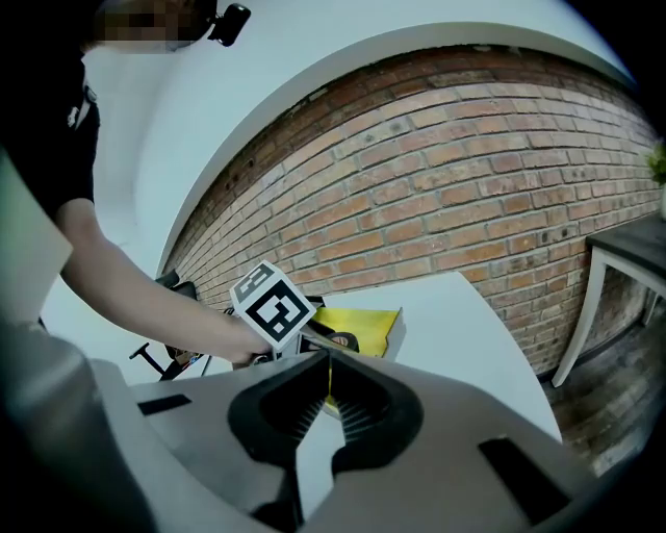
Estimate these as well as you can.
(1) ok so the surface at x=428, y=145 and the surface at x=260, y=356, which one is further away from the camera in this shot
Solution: surface at x=428, y=145
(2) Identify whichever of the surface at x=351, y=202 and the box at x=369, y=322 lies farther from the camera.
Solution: surface at x=351, y=202
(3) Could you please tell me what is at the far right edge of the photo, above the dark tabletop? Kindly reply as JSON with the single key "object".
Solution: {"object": "green plant"}
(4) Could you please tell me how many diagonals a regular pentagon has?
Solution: A regular pentagon has five diagonals.
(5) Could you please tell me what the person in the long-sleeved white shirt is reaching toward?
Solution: The top is actually dark and short-sleeved; they're reaching near the marker cube.
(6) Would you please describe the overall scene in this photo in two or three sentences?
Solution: A wide-angle view looks past a black gripper toward a white table, where a person in a dark short-sleeved top is reaching near a yellow box and a cube with black and white square markers. Behind the table is a curved-looking brick wall, with a white wall around it. On the right, a dark-topped table with light legs stands on a dark wood-look floor.
